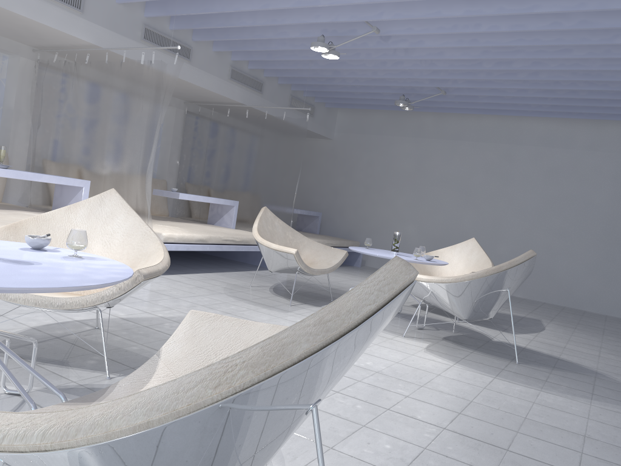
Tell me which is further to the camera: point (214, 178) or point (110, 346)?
point (214, 178)

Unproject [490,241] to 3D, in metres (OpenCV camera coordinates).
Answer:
(2.62, 0.12, 7.81)

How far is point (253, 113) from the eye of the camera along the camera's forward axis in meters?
7.58

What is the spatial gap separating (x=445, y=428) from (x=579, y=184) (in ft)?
20.0

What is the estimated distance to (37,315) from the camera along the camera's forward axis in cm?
297

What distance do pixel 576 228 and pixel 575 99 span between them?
6.09 feet

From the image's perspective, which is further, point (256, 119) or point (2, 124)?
point (256, 119)

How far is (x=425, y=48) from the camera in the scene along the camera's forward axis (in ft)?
17.7

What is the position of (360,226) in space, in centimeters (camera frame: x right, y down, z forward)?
(82, -10, 885)

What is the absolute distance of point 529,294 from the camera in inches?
297

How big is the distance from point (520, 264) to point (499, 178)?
4.62 meters

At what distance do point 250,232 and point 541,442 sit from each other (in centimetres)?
460

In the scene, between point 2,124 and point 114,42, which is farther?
point 2,124

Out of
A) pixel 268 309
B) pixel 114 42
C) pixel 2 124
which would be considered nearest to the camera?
pixel 268 309

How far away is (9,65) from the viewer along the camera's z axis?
18.0 ft

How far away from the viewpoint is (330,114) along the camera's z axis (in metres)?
8.94

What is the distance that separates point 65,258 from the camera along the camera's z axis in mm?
1737

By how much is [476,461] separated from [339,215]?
23.6ft

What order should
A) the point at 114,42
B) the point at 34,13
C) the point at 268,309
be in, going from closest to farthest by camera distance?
the point at 268,309
the point at 34,13
the point at 114,42

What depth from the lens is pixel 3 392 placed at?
192 cm

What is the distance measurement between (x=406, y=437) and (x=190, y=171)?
5.85 metres

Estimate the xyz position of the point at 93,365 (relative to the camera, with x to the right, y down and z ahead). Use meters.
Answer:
(-0.94, 0.57, 2.33)

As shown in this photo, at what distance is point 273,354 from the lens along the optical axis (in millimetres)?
748
